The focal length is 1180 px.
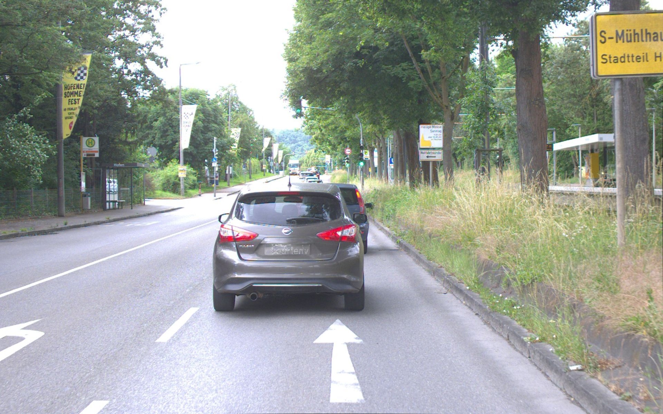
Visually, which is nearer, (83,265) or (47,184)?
(83,265)

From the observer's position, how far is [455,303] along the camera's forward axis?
14918 mm

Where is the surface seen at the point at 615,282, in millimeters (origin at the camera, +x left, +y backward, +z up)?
(-2378, -9834, -657)

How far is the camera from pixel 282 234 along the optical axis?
1299 centimetres

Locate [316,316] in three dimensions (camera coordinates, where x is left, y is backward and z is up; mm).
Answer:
(141, -13467, -1289)

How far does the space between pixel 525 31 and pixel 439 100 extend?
2265 cm

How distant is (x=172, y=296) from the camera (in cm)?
1578

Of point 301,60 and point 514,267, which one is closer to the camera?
point 514,267

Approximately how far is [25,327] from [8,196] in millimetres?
29708

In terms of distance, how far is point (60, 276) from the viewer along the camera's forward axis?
19080 millimetres

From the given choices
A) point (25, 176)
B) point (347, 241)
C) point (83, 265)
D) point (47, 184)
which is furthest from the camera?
point (47, 184)

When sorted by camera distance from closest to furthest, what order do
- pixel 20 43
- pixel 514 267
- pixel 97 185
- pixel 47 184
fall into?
pixel 514 267 < pixel 20 43 < pixel 47 184 < pixel 97 185

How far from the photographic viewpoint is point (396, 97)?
163ft

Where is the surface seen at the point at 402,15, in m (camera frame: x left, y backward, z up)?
(-1.59, -25.78, 4.07)

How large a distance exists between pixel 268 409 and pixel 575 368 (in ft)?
7.27

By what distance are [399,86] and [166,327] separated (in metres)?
33.4

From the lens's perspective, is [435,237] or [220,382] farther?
[435,237]

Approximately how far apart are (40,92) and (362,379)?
1730 inches

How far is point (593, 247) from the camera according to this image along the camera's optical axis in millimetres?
12402

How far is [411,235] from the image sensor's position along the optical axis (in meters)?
29.2

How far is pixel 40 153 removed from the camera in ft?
140

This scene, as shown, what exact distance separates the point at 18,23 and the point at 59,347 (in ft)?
95.5

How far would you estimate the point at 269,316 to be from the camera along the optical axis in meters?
13.7
